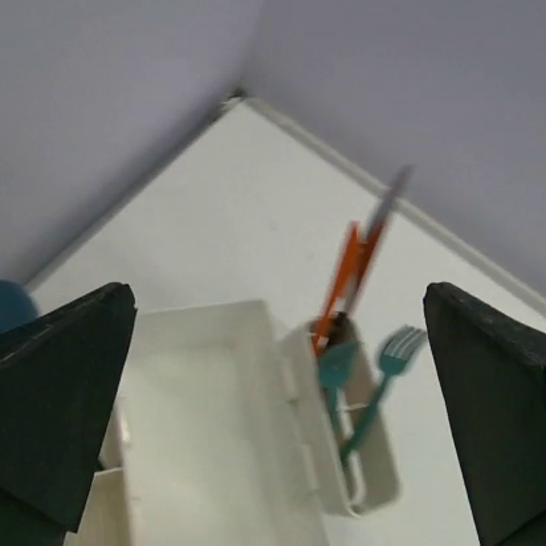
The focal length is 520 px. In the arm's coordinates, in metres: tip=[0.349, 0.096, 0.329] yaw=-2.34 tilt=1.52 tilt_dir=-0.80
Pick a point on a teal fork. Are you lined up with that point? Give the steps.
Teal fork: pixel (403, 343)
Spot straight below the gripper: (139, 485)
Error right in the image ≈ 0.136 m
Error up in the image ≈ 0.064 m
Image right, in the arm's axes = (cos(yaw), sin(yaw)) = (cos(-2.34), sin(-2.34)) = (-0.696, -0.718)
Image up, in the arm's axes = (-sin(yaw), cos(yaw)) = (0.718, -0.696)
Move = error right * image right + error up * image up = 0.136 * (-0.696, -0.718) + 0.064 * (0.718, -0.696) = (-0.049, -0.142) m
Target = tip + move = (0.349, 0.096) + (-0.049, -0.142) = (0.300, -0.046) m
Distance to move = sqrt((-0.049)^2 + (-0.142)^2) = 0.150 m
Lined up (within 0.02 m)? 0.150 >= 0.02, so no
